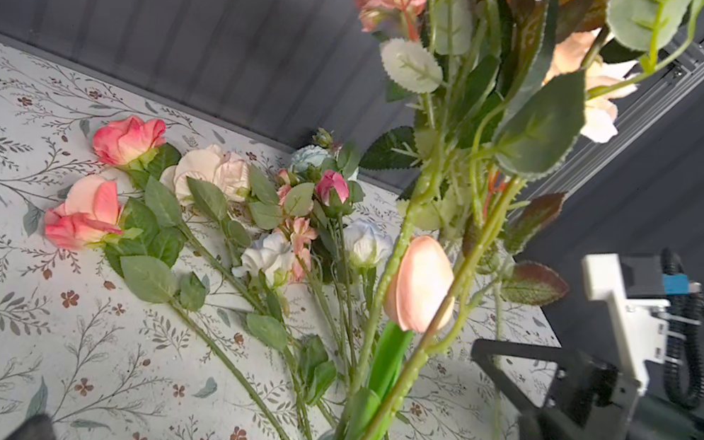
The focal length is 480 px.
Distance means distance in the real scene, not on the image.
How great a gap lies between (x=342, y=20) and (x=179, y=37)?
0.800 feet

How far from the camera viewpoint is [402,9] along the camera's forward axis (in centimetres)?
20.8

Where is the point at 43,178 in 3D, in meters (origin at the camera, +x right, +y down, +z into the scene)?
(-0.335, -0.042, 0.473)

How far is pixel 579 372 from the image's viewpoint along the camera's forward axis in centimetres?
37.3

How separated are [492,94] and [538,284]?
0.272 feet

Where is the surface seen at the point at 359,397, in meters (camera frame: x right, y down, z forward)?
(0.002, 0.085, 0.261)

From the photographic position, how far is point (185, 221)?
21.99 inches

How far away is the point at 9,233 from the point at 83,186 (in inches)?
3.12

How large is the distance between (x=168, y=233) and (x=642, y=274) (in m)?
0.416

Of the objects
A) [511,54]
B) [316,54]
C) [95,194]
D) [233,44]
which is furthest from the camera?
[316,54]

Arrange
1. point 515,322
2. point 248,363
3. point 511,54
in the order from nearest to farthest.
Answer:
1. point 511,54
2. point 248,363
3. point 515,322

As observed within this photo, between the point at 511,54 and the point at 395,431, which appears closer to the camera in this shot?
the point at 511,54

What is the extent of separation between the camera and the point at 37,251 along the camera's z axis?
1.402 ft

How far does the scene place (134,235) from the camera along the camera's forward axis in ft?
1.552

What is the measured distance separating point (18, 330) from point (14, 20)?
1.414ft

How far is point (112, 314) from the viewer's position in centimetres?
44.1

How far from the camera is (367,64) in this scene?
75.8 centimetres

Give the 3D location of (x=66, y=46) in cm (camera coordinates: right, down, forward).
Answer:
(-41.2, -23.3, 61.6)

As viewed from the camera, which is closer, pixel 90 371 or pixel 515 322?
pixel 90 371

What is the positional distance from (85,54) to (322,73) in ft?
1.180

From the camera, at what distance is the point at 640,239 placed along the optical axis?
0.930 meters

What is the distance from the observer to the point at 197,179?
0.538 meters
